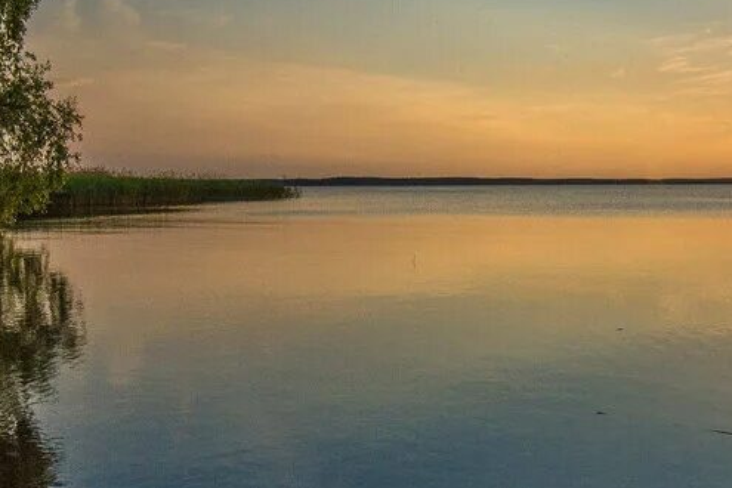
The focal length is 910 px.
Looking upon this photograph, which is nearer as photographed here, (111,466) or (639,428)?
(111,466)

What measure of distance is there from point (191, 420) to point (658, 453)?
5.18 metres

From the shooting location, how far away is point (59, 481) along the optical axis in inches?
326

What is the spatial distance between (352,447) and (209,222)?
42.3 m

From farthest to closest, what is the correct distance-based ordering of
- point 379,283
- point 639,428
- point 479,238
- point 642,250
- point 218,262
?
1. point 479,238
2. point 642,250
3. point 218,262
4. point 379,283
5. point 639,428

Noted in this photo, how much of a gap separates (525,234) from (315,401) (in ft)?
110

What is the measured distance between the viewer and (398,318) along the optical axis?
18.2 metres

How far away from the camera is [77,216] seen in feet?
190

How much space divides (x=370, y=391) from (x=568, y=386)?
8.82ft

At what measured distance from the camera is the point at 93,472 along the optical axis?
8589mm

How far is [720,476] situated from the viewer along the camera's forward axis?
28.9 feet

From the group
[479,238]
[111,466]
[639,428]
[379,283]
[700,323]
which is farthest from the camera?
[479,238]

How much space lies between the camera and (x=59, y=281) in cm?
2357

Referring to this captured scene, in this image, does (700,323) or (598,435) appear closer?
(598,435)

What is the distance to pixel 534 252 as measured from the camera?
33424mm

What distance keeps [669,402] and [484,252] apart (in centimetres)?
2234

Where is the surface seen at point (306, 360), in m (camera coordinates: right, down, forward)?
(-0.89, 1.78, 14.12)

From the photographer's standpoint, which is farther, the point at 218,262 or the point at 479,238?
the point at 479,238

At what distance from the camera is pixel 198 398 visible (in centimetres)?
1166

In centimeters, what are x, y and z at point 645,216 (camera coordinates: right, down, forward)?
(2014, -197, 6464)

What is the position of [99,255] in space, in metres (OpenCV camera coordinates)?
(-8.84, 0.35, 30.82)

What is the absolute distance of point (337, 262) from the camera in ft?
96.7

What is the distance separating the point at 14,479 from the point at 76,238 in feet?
104
